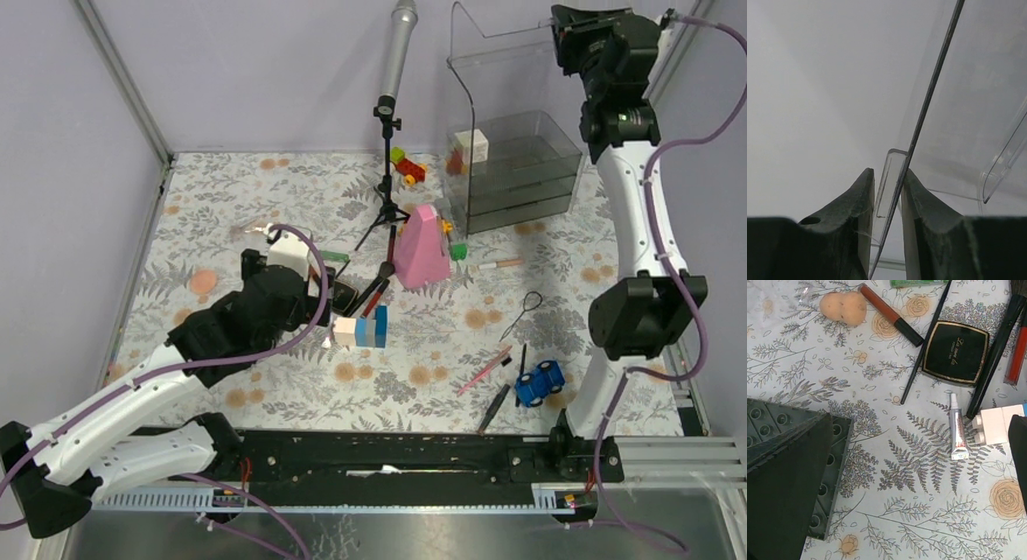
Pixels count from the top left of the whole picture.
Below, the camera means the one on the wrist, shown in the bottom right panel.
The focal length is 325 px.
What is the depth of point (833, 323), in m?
0.392
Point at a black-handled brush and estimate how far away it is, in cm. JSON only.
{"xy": [1004, 326], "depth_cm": 36.0}
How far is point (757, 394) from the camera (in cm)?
37.9
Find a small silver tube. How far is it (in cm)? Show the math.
Pixel: (956, 436)
Edge pixels: (956, 396), (960, 459)
Apparent size = √((960 - 956)² + (459 - 396)²) = 63 px
Real size ≈ 6.8 cm
Distance = focal length × real size / apparent size = 325 × 6.8 / 63 = 35.1 cm
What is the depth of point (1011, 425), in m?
0.149
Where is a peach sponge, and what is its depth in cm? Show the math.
Pixel: (844, 308)
Edge pixels: (819, 308), (867, 308)
Apparent size = 867 - 819 = 48 px
Real size ≈ 5.4 cm
Distance = focal length × real size / apparent size = 325 × 5.4 / 48 = 36.6 cm
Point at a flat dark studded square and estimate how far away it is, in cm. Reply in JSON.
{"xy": [769, 423], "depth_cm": 36.1}
